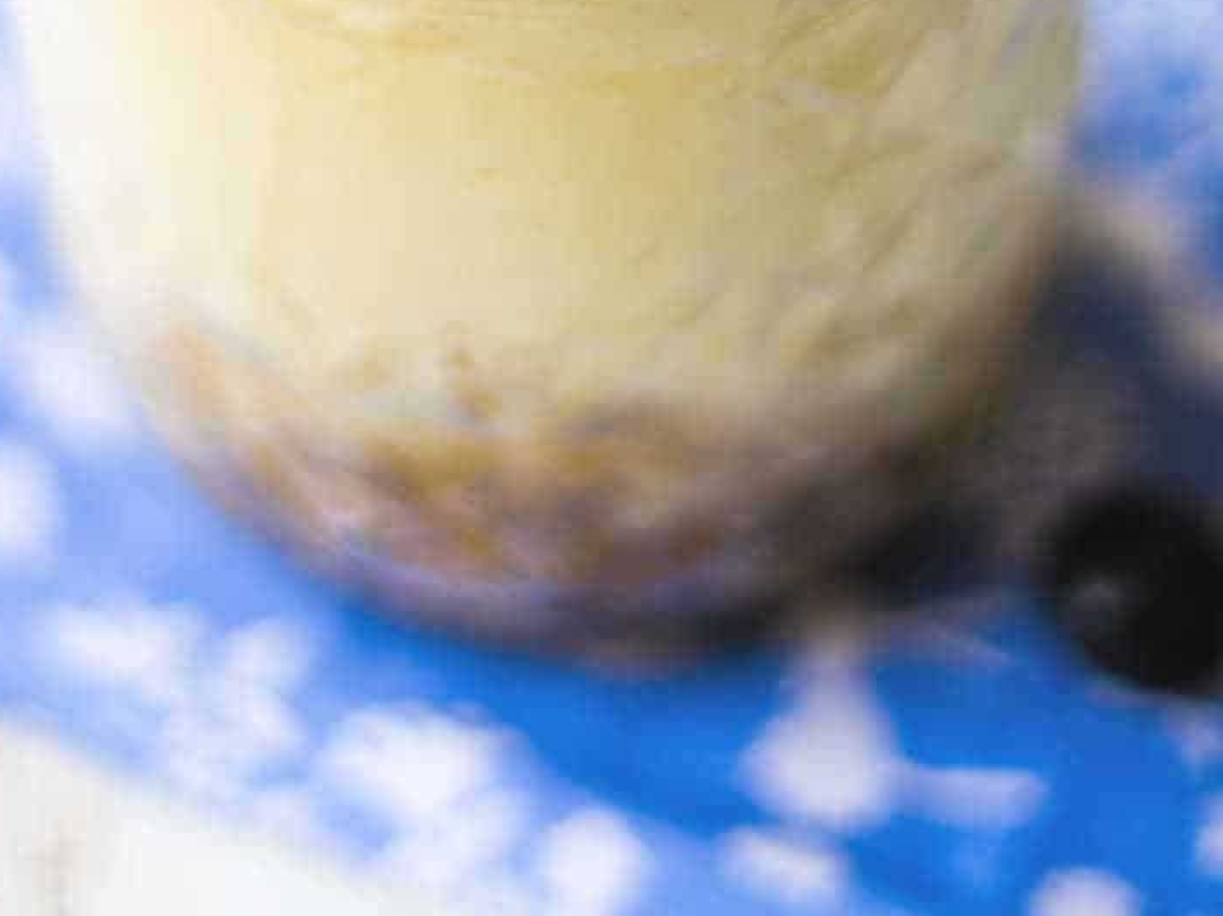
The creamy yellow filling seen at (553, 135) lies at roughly 10.9 inches from the camera.
